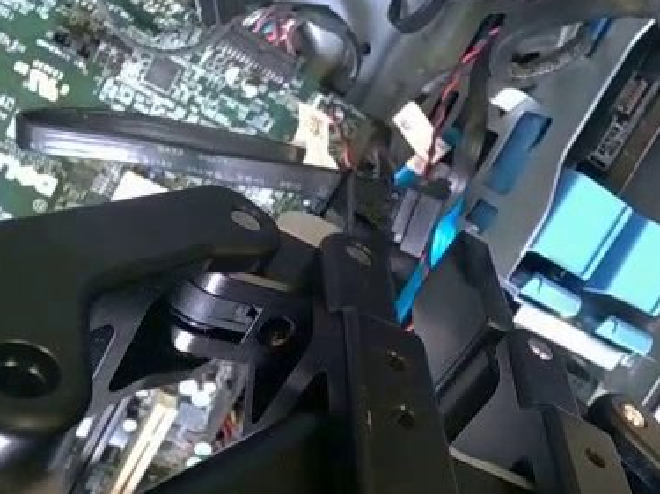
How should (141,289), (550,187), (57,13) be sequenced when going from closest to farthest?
1. (141,289)
2. (550,187)
3. (57,13)

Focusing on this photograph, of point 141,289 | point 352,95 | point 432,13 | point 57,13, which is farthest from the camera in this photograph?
point 352,95

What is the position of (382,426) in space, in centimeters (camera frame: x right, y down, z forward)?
(0.6, 2.0, 7.8)

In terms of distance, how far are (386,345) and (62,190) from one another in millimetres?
241

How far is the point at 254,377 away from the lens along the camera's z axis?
0.354 feet

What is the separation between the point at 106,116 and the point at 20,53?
0.14 m

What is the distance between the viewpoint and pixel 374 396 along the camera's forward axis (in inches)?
3.24

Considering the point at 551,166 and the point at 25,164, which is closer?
the point at 551,166

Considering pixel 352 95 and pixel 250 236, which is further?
pixel 352 95

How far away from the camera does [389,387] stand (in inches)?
3.36

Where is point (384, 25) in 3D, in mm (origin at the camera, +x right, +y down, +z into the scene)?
(25, -101, 319)

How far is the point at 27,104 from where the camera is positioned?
11.32 inches

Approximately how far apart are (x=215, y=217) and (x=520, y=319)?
0.417 feet

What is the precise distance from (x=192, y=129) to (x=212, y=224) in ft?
0.23

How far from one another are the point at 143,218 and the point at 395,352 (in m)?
0.04

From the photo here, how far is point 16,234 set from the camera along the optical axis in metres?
0.08

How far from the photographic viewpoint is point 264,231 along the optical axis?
0.362 feet

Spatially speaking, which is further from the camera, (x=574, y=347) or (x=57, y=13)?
(x=57, y=13)

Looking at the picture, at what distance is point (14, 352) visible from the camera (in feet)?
0.23

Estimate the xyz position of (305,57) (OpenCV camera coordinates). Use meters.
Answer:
(-0.010, -0.082, 0.307)

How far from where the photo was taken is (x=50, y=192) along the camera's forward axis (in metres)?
0.30

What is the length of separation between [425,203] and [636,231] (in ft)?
0.23

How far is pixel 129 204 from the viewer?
3.93 inches
